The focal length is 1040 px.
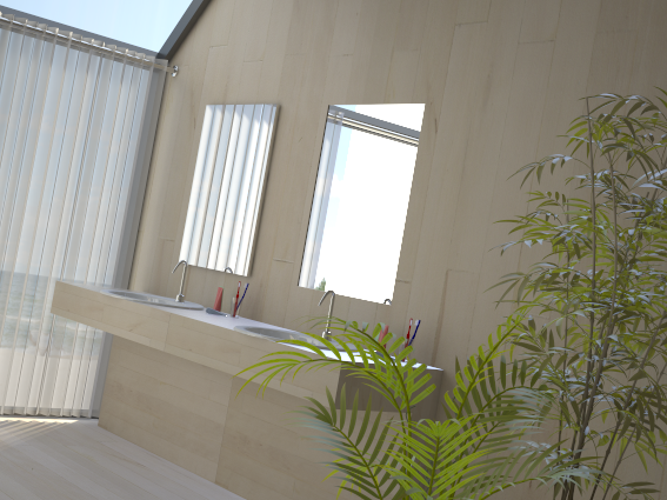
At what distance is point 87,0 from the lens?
1556 centimetres

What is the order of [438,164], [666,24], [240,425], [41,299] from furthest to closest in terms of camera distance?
[41,299] → [240,425] → [438,164] → [666,24]

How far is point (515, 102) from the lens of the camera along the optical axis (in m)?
4.00

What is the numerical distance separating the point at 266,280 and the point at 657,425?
2.24m

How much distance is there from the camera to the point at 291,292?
491 cm

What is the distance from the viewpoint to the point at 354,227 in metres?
4.63

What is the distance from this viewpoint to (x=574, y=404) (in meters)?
2.84

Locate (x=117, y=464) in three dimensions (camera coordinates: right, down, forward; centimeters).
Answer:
(-103, 102, 500)

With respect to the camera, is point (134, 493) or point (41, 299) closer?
point (134, 493)

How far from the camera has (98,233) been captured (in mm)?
5842

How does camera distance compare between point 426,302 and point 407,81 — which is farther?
point 407,81

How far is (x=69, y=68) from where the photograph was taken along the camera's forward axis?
5.63 meters

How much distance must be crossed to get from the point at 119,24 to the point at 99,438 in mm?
11306

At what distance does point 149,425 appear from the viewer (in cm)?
544

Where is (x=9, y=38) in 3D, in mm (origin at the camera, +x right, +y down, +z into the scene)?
(-1685, -1104, 5436)

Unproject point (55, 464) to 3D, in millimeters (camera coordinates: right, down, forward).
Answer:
(-1265, 975, 4796)

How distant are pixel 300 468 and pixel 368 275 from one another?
87cm

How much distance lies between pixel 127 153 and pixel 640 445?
3699mm

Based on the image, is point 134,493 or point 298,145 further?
point 298,145

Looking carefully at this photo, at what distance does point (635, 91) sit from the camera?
3584 mm

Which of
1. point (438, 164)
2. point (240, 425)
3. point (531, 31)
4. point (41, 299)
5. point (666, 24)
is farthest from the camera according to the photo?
point (41, 299)

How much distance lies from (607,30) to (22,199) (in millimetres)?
3239

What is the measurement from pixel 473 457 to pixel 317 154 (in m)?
2.72
